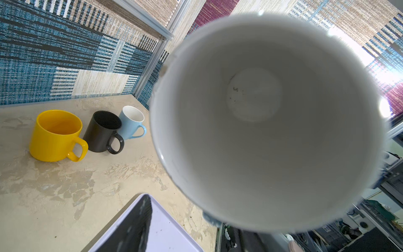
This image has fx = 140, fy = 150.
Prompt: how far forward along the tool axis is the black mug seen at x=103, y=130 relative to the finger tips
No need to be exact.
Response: 28 centimeters

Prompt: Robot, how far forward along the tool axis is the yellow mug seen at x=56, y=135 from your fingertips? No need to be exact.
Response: 20 centimeters

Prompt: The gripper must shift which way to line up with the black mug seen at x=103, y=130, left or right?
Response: left

